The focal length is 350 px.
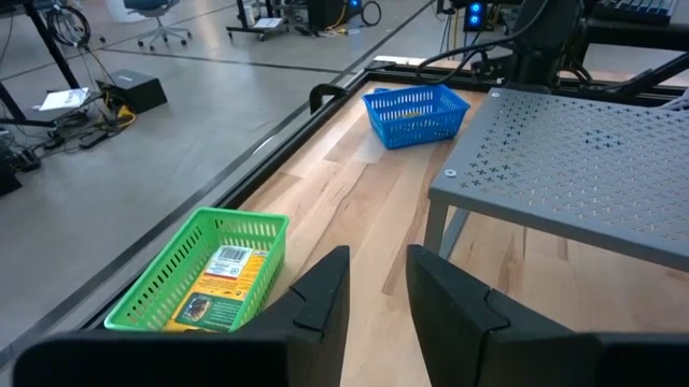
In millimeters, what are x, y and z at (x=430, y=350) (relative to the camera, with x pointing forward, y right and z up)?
(85, 20, -38)

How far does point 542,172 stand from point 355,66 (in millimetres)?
3288

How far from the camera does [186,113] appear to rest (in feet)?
9.110

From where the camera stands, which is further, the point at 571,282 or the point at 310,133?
the point at 310,133

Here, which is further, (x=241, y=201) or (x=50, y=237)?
(x=50, y=237)

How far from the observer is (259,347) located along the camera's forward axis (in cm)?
3.5

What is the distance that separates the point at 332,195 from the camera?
49.1 centimetres

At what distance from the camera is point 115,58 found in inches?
156.05

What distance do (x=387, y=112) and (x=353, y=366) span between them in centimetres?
46.3

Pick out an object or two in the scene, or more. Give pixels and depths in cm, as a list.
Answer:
- green plastic basket (205, 268): 37.2 cm

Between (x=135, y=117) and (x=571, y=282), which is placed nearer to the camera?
(x=571, y=282)

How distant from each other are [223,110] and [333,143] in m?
2.461

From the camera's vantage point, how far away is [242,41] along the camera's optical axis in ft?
13.917

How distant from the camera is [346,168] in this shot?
0.539 m

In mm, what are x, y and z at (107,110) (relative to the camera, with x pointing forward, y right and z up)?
(2863, -1993, 718)

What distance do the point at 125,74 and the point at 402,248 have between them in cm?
348.4

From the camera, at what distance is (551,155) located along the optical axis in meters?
0.296

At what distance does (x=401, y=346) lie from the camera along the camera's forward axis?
313 millimetres
